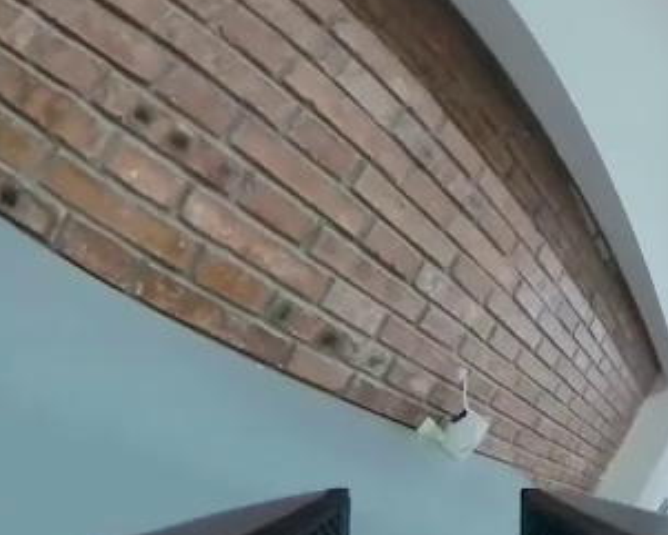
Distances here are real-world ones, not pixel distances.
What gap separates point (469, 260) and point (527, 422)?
21.07 inches

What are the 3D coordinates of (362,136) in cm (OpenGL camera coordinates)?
(3.9, 21.2, -54.6)

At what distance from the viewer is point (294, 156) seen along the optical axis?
51.8cm

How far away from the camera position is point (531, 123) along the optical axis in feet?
2.101

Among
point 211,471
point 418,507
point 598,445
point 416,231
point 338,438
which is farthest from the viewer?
point 598,445

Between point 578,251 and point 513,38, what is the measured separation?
0.563m

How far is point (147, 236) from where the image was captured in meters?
0.470

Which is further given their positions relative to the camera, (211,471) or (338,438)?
(338,438)

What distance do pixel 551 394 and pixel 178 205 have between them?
994 millimetres

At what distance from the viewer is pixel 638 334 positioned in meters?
0.929

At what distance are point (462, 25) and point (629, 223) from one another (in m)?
0.579

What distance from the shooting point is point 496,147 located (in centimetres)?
62.4

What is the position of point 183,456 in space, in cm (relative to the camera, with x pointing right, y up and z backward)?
(-12.9, -14.2, -24.6)

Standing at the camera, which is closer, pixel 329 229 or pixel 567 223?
pixel 329 229

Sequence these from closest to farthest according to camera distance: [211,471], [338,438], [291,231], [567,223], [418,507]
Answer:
[211,471], [418,507], [338,438], [291,231], [567,223]

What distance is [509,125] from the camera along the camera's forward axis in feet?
2.059

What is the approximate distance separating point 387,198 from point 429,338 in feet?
0.909

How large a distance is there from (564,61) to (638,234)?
1.519 feet

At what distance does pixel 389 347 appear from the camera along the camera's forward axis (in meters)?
0.599

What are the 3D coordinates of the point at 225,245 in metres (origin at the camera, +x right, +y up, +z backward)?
(-0.156, 0.033, -0.502)

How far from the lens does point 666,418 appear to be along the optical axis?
3.026 feet

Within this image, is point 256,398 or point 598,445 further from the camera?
point 598,445

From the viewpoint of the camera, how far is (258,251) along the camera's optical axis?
0.518 metres
